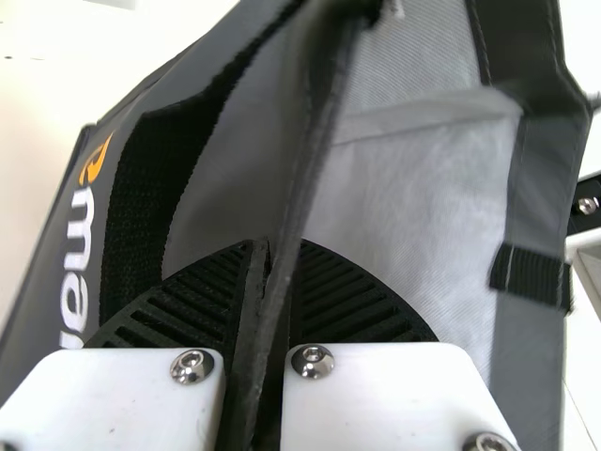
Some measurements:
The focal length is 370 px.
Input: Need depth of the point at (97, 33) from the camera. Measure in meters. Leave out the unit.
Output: 0.611
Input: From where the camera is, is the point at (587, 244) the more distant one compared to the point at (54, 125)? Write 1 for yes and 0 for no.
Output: 0
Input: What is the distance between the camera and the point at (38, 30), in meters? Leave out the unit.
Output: 0.548
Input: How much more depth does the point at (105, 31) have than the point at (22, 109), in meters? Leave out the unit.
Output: 0.128
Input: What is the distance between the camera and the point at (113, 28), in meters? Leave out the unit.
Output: 0.633
